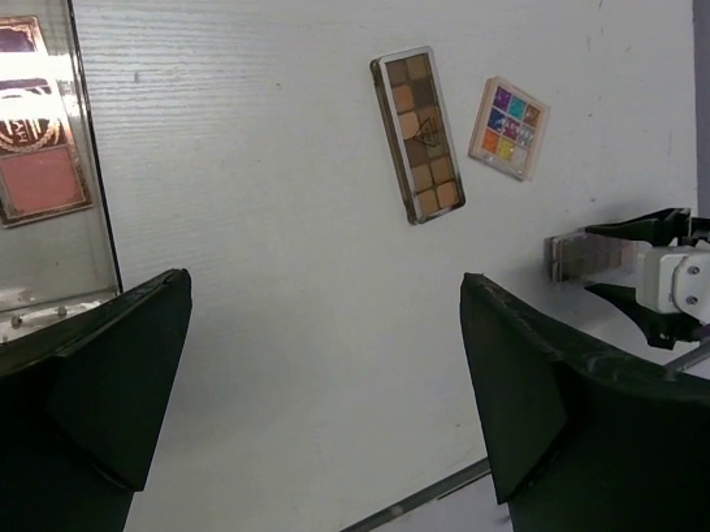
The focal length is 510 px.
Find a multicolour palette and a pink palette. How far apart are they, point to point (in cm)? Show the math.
Multicolour palette: pixel (509, 128), depth ≈ 43.8 cm
Pink palette: pixel (20, 122), depth ≈ 27.6 cm
Difference across the image ≈ 32.1 cm
Depth difference = 43.8 - 27.6 = 16.2 cm
Straight-line distance = √(difference across the image² + depth difference²) = √(32.1² + 16.2²) = 36.0 cm
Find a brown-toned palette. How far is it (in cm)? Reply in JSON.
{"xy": [419, 135], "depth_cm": 39.7}
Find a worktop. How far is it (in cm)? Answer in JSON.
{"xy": [260, 103], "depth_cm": 34.1}
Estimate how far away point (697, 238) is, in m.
0.391
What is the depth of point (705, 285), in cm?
34.7
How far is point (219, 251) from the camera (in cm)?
33.5
